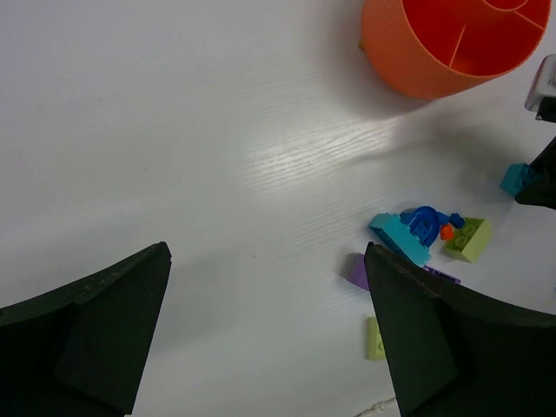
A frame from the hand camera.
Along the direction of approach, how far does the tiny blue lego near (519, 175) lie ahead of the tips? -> 194mm ahead.
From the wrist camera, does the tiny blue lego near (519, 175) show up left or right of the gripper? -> Right, that's it.
